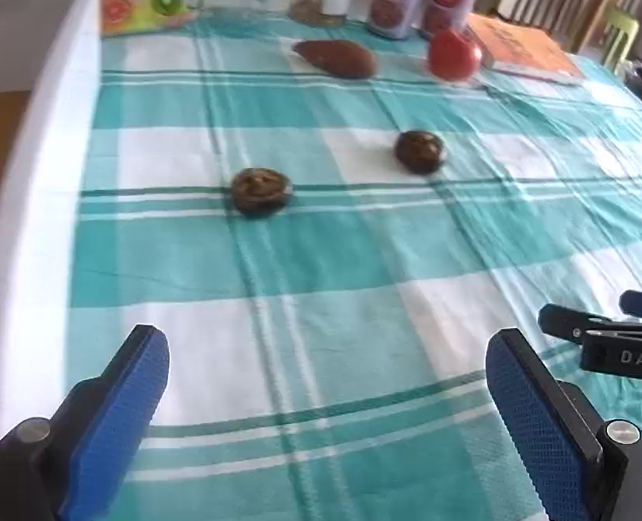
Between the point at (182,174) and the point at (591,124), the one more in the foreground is the point at (182,174).
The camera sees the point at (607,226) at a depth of 427 mm.
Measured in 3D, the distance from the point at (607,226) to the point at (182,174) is 405 mm.
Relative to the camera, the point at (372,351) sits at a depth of 282 mm.
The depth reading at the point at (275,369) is 262 mm.
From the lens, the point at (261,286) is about 294 mm away.
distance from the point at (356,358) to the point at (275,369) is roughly 48 mm
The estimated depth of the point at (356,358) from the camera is 277 mm.
